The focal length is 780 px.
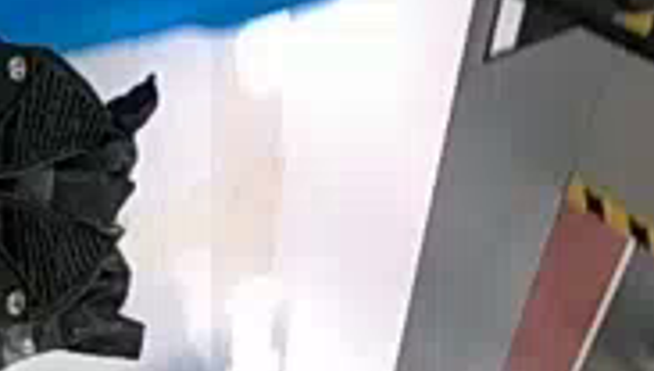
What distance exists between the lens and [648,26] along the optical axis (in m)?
2.345

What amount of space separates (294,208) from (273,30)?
0.454ft

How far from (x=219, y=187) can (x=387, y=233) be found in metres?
0.191

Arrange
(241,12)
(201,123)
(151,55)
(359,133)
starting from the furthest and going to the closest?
(359,133), (201,123), (151,55), (241,12)

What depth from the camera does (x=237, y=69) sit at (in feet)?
1.356

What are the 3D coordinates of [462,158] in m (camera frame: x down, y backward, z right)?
(-0.077, -2.189, 0.388)

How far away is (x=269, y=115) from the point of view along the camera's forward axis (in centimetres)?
44.7

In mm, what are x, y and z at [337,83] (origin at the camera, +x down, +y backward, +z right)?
(-62, -471, 7)

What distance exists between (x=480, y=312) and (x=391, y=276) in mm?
2365

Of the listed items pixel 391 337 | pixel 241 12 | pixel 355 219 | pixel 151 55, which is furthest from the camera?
pixel 391 337

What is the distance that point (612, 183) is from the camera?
260.3 centimetres

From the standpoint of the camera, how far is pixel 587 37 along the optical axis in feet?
7.499

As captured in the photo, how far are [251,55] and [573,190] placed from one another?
2.496m

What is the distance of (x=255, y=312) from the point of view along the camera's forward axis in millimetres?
543

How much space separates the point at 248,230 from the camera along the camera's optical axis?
491 mm

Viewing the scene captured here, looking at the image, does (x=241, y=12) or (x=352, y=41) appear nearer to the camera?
(x=241, y=12)

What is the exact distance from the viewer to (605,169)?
8.543 feet

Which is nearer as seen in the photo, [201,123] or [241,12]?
[241,12]

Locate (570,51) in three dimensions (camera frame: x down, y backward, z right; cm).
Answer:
(-39.8, -226.1, 72.1)

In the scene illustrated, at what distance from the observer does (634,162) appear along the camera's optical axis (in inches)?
98.93

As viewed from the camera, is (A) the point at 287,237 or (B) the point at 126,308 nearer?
(B) the point at 126,308

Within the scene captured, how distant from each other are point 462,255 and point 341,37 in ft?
7.059

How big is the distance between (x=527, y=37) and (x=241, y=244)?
172.7 cm
